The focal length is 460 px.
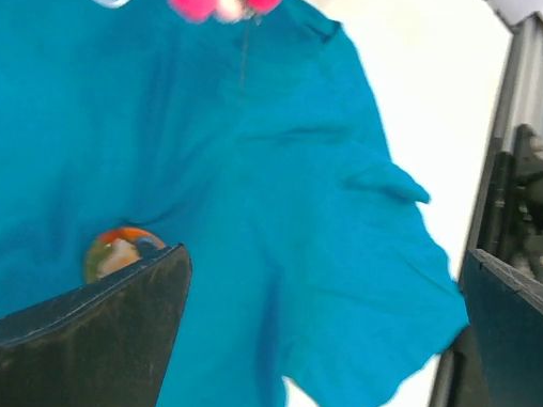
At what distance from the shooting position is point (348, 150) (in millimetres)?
342

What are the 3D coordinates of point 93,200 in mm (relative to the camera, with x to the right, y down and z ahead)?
(-90, -2, 252)

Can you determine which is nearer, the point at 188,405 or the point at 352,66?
the point at 188,405

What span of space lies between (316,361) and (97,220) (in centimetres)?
15.5

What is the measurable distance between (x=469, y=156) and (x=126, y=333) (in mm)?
409

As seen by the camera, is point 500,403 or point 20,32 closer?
point 500,403

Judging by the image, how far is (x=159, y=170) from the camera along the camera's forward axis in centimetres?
27.3

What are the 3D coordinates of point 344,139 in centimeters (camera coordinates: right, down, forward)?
(5.6, -4.8, 34.5)

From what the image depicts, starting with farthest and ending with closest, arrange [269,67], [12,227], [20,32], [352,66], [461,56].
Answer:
[461,56], [352,66], [269,67], [20,32], [12,227]

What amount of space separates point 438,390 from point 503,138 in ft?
0.939

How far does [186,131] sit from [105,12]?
0.081 metres

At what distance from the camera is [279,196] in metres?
0.310

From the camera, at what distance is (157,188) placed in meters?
0.270

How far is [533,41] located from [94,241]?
60.3cm

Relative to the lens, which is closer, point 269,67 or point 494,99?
point 269,67

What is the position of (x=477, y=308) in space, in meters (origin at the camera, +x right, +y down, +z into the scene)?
(0.059, 0.030, 0.125)

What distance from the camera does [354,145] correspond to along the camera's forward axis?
0.347 metres

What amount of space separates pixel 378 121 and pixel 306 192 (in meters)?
0.102

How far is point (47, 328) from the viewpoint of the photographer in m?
0.088

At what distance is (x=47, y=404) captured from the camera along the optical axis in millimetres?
85

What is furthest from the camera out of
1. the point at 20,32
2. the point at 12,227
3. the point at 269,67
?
the point at 269,67

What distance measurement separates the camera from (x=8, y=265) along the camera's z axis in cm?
22.7

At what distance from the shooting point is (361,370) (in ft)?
1.015
